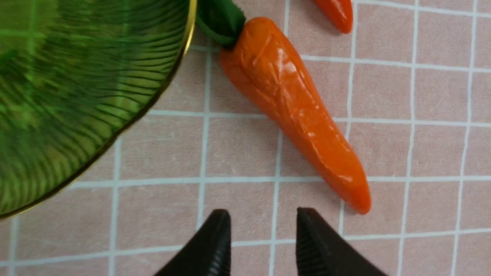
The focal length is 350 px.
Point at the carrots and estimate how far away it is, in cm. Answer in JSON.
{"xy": [299, 111], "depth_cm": 19.1}
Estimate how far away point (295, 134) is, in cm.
19.7
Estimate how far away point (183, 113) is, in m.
0.203
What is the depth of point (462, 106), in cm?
26.0
